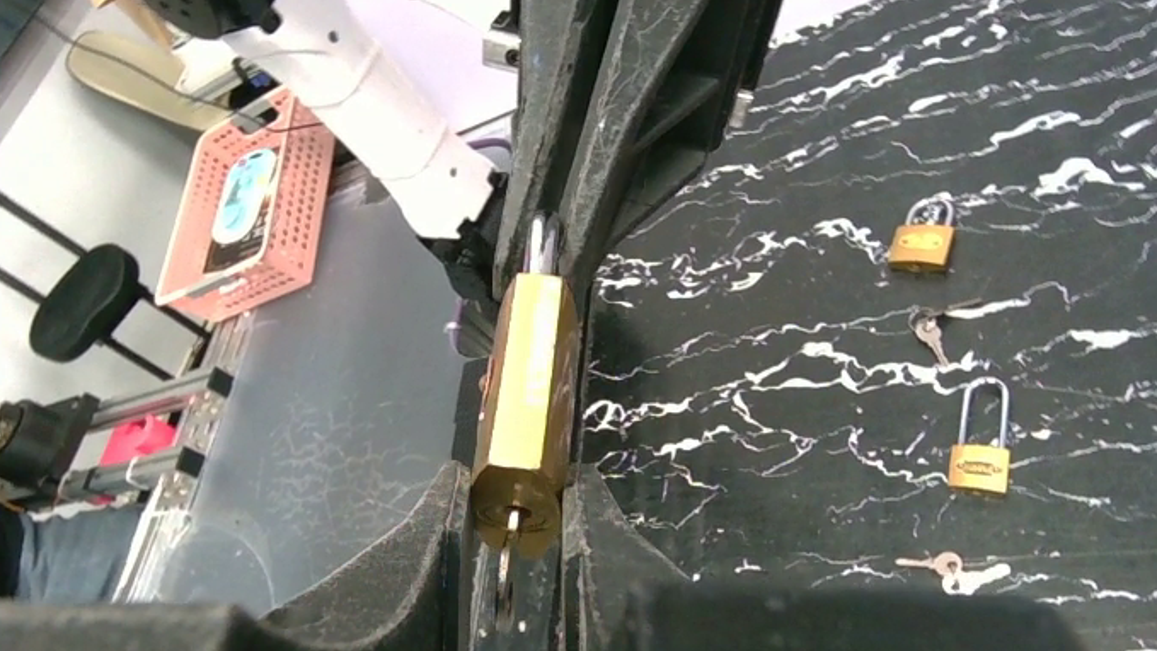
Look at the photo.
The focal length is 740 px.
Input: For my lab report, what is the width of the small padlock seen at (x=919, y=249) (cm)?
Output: 3.6 centimetres.
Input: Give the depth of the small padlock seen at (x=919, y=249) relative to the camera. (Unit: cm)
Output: 49.9 centimetres.
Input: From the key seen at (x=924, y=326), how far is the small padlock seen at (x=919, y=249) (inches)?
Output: 2.3 inches.
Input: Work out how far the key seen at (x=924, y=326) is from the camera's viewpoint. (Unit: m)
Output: 0.480 metres.
